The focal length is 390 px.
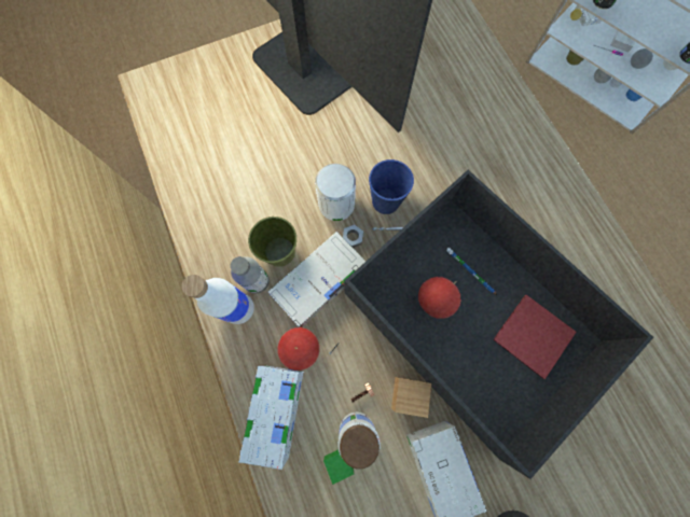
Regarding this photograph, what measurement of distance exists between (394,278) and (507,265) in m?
0.23

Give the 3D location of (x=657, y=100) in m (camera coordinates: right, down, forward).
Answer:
(1.139, -0.576, 1.413)

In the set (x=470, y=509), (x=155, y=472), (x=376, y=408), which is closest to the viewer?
(x=470, y=509)

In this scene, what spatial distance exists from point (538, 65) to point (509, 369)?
1.47 metres

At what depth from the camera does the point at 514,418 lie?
2.271 ft

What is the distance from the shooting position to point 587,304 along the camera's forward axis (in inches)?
26.88

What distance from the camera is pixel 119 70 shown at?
5.376 ft

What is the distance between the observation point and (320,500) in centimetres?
66.1

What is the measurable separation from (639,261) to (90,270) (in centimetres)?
112.9

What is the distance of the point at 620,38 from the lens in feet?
4.76

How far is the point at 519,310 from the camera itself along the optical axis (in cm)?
73.4

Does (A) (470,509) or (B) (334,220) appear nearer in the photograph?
(A) (470,509)

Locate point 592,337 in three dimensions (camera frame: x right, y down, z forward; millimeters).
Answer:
(465, 149, 729)

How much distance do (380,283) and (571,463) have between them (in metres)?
0.46

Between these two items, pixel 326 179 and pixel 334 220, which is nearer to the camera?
pixel 326 179

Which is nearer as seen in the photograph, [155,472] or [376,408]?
[376,408]

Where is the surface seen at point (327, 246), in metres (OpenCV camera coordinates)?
(-0.034, -0.024, 0.741)

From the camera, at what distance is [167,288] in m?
1.22

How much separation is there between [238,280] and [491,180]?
552 mm

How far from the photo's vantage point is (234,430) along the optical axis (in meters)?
1.27

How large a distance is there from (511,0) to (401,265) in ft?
5.39

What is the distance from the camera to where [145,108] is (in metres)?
0.86

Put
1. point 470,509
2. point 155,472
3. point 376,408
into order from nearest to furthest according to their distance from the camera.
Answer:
point 470,509
point 376,408
point 155,472
